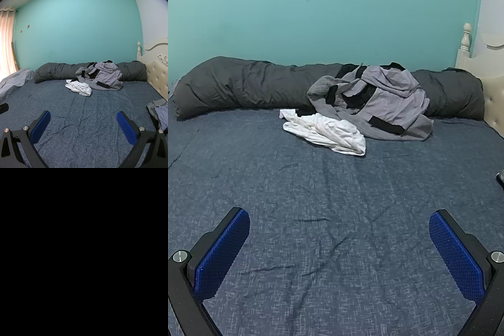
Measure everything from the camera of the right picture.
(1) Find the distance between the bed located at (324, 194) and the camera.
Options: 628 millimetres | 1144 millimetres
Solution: 628 millimetres
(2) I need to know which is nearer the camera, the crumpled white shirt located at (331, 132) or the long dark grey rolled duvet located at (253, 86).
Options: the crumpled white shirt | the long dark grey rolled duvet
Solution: the crumpled white shirt
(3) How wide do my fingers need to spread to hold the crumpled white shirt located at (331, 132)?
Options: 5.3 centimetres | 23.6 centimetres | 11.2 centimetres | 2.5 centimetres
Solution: 11.2 centimetres
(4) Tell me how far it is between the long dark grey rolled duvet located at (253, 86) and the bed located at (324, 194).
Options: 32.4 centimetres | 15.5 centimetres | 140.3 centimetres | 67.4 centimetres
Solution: 67.4 centimetres
